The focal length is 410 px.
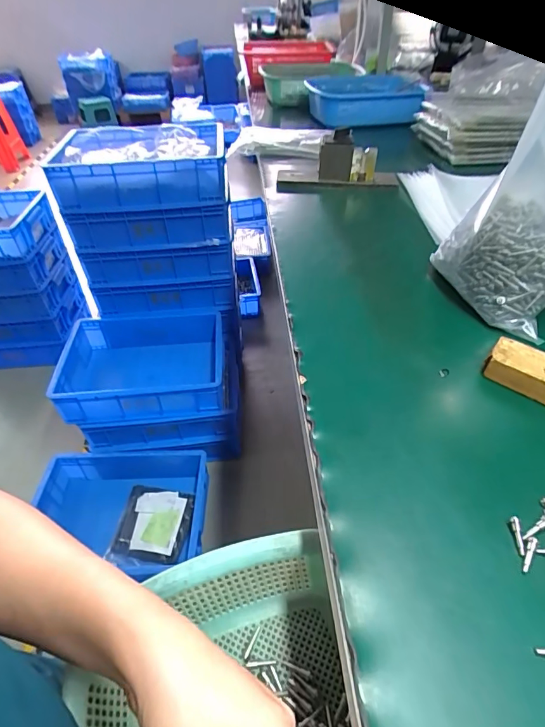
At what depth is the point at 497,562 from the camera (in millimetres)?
262

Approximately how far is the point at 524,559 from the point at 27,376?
1.66 m

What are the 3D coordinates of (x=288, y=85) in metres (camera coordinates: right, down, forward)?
(0.038, -0.687, 1.024)

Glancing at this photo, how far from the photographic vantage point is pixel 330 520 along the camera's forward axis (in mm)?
278

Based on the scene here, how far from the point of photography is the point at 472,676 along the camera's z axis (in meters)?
0.22

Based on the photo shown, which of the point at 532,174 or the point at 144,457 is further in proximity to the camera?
the point at 144,457

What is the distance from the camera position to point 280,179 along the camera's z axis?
72.6 centimetres

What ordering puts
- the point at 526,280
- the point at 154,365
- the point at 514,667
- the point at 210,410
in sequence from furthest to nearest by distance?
the point at 154,365 → the point at 210,410 → the point at 526,280 → the point at 514,667

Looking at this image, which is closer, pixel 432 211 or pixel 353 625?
pixel 353 625

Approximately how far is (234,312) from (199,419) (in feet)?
1.12

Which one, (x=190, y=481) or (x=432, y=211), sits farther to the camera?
(x=190, y=481)

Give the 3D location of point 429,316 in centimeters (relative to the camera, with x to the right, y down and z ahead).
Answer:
(17.6, -5.3, 46.3)

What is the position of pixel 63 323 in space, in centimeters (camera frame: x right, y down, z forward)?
(-72.1, -13.8, 142.6)

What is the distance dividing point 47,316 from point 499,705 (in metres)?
1.45

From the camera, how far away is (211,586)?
1.071ft

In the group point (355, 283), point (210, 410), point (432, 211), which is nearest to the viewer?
point (355, 283)

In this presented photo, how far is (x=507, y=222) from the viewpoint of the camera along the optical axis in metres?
0.40

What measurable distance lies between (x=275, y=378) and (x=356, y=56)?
40.59 inches

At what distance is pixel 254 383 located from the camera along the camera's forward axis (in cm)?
140.1

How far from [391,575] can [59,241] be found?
152.3 cm

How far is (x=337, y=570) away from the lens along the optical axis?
25.6 centimetres

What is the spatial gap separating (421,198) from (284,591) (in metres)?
0.65

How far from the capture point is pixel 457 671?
0.22 metres
